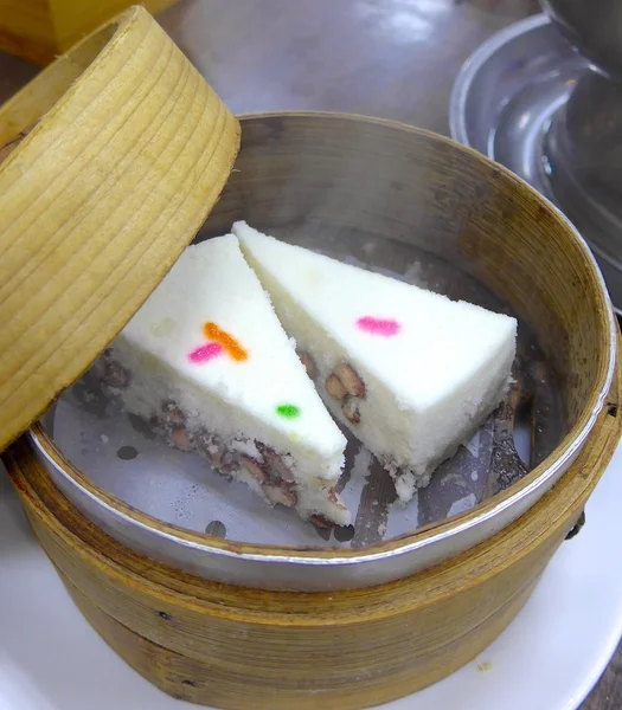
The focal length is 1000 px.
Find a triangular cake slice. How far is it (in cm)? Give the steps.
Location: (229, 381)
Opposite edges: (158, 286), (335, 523)
Size in the image = sqrt((335 - 158)^2 + (523 - 286)^2) = 296 px
Actual size: about 8.2 cm
Depth = focal length * actual size / size in the image = 1000 * 8.2 / 296 = 27.7 cm
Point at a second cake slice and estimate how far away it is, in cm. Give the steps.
Location: (388, 355)
Opposite edges: (233, 230), (478, 426)
Size in the image = sqrt((478 - 233)^2 + (426 - 230)^2) = 314 px
Actual size: about 8.9 cm
Depth = focal length * actual size / size in the image = 1000 * 8.9 / 314 = 28.3 cm
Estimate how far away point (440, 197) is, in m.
0.307
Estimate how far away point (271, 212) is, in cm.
32.5
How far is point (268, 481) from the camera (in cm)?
27.8
